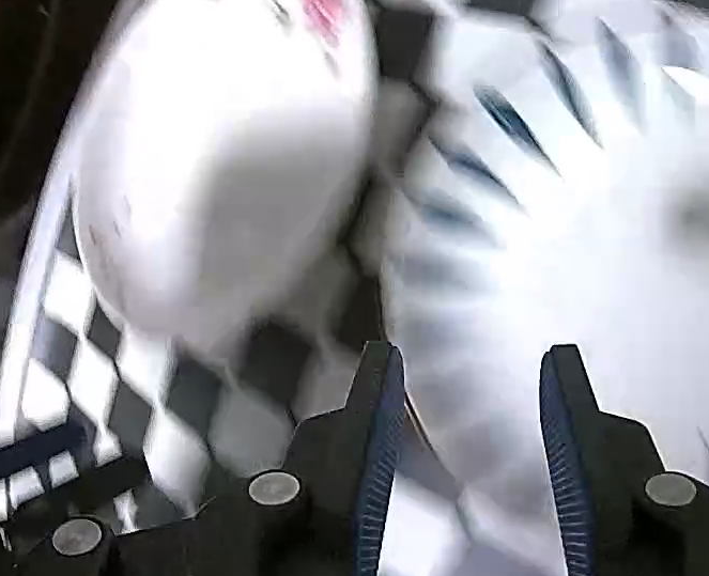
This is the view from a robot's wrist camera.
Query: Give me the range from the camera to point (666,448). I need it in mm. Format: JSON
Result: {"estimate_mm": 177}
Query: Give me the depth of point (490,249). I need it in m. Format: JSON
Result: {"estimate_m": 0.217}
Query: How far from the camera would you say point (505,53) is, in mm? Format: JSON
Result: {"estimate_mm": 222}
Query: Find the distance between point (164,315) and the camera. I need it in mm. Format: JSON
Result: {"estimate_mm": 303}
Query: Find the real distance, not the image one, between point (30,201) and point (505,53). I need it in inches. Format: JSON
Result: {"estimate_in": 12.4}
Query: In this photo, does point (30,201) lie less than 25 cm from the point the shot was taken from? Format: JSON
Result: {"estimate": false}
